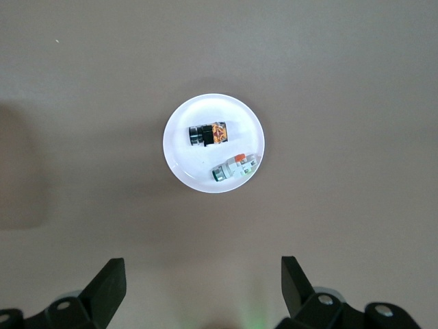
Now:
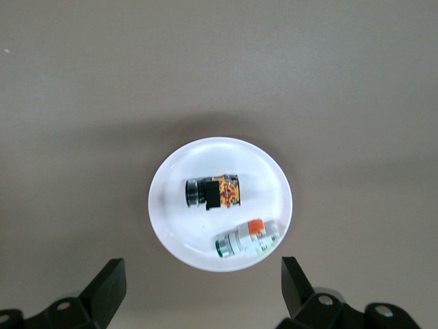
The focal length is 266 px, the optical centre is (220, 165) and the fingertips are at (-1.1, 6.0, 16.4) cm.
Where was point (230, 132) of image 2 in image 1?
[218, 90]
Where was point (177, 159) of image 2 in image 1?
[181, 113]
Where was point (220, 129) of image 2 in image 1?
[210, 89]
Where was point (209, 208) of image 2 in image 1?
[206, 145]
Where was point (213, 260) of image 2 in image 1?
[211, 186]
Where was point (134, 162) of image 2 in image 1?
[151, 116]
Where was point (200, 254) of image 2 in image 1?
[201, 182]
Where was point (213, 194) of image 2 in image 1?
[208, 134]
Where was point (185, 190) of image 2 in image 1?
[189, 133]
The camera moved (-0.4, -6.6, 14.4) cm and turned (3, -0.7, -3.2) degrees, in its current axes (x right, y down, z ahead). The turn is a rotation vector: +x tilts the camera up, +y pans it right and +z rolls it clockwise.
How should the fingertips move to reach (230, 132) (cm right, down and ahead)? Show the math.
Same point in image 1: (218, 90)
Lens distortion: small
Without the rotation = (218, 90) rotated by (-3, 0.7, 3.2) degrees = (225, 105)
Shift in y = 105 - 132 = -27 px
Pixels from centre = 105 - 165 = -60 px
Depth = (focal length * move down - pixels from centre * move ahead) / shift = (266 * (-6.6) - (-60) * 14.4) / (-27) = (-1755.6 - (-864)) / (-27) = -891.6 / (-27) = 33.0 cm
Right of the camera = (x - centre x) * depth / focal length = (230 - 220) * 33.0 / 266 = 1.2 cm
Down from the camera = (y - centre y) * depth / focal length = (132 - 165) * 33.0 / 266 = -4.1 cm
From the fingertips = (right, down, depth) - fingertips = (1.2, -4.1, 33.0) - (-1.1, 6.0, 16.4) = (2.3, -10.1, 16.6) cm
Between the fingers? no
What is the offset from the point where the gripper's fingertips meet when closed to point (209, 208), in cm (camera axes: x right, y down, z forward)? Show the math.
Same point in image 1: (206, 145)
Lens distortion: small
Without the rotation = (206, 145) rotated by (-3, 0.7, 3.2) degrees = (210, 158)
Shift in y = 158 - 208 = -50 px
Pixels from centre = 158 - 165 = -7 px
Depth = (focal length * move down - pixels from centre * move ahead) / shift = (266 * (-6.6) - (-7) * 14.4) / (-50) = (-1755.6 - (-100.8)) / (-50) = -1654.8 / (-50) = 33.1 cm
Right of the camera = (x - centre x) * depth / focal length = (209 - 220) * 33.1 / 266 = -1.4 cm
Down from the camera = (y - centre y) * depth / focal length = (208 - 165) * 33.1 / 266 = 5.4 cm
From the fingertips = (right, down, depth) - fingertips = (-1.4, 5.4, 33.1) - (-1.1, 6.0, 16.4) = (-0.3, -0.6, 16.7) cm
Between the fingers? no
